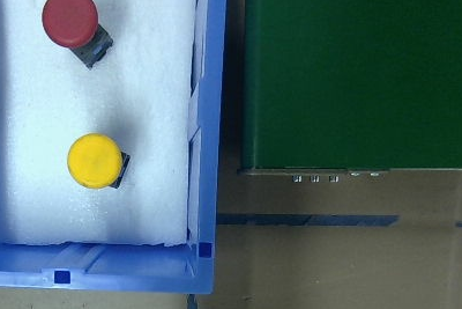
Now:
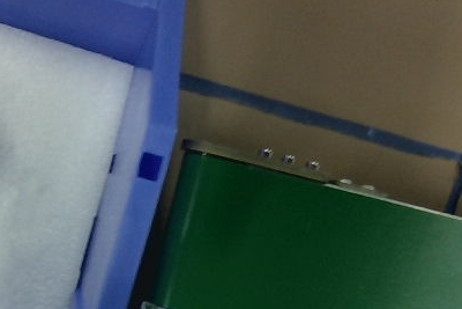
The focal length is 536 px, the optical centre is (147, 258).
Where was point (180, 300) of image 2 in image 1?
[265, 69]
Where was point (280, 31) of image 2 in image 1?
out of view
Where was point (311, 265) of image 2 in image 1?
[359, 22]
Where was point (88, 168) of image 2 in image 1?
[181, 7]
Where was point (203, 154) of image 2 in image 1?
out of view
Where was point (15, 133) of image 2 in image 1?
out of view
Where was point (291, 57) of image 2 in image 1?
out of view
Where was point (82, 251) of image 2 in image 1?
[189, 69]
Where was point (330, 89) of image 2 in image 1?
out of view
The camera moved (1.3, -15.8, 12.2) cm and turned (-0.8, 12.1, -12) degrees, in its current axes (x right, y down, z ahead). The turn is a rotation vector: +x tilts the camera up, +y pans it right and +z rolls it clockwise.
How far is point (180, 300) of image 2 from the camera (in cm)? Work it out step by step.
Match in image 1: (265, 69)
Lens distortion: small
With the camera's turn undone = (265, 69) rotated by (0.8, -12.1, 12) degrees = (187, 83)
Parallax in y = 83 − 300 = -217 px
Pixels from centre = 83 − 258 = -175 px
Depth = (focal length × move down − pixels from centre × move ahead) / parallax = (536 × (-15.8) − (-175) × 12.2) / (-217) = (-8468.8 − (-2135)) / (-217) = -6333.8 / (-217) = 29.2 cm
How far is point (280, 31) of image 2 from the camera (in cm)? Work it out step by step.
Match in image 1: out of view, so can't triangulate
Estimated depth ≈ 34.7 cm
